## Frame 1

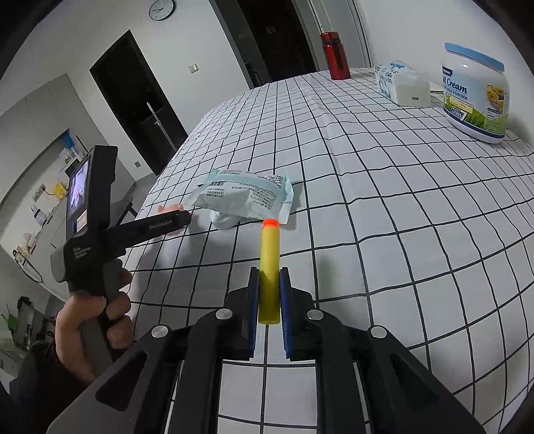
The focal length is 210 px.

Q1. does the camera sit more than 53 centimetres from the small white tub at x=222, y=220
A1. Nope.

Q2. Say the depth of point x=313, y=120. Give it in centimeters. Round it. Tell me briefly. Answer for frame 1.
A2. It's about 34 centimetres away.

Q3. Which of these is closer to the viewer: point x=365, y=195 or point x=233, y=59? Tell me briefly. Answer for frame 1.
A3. Point x=365, y=195 is nearer.

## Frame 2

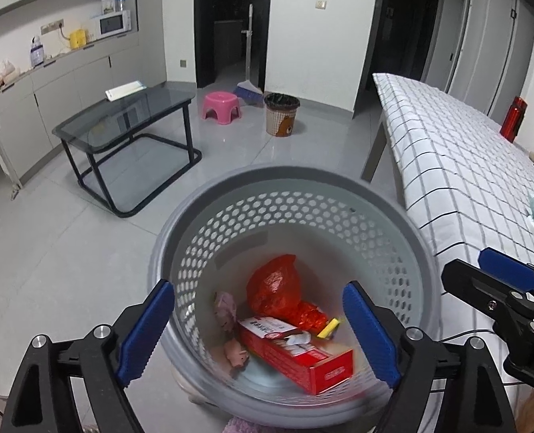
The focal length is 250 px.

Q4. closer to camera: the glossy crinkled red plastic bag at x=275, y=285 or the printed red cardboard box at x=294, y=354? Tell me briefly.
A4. The printed red cardboard box is closer to the camera.

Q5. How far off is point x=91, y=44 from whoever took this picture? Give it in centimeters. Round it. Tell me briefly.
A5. It's about 131 centimetres away.

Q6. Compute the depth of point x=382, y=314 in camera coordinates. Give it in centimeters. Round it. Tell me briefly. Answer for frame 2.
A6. I'd estimate 8 centimetres.

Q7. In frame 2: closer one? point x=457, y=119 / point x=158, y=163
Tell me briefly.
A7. Point x=457, y=119 sits closer.

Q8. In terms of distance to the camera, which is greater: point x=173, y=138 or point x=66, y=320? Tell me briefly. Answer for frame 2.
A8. Point x=173, y=138.

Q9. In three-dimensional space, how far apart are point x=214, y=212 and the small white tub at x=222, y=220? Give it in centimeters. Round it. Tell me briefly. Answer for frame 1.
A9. It comes to 2 centimetres.

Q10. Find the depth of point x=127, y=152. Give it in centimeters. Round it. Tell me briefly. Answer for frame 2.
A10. About 152 centimetres from the camera.

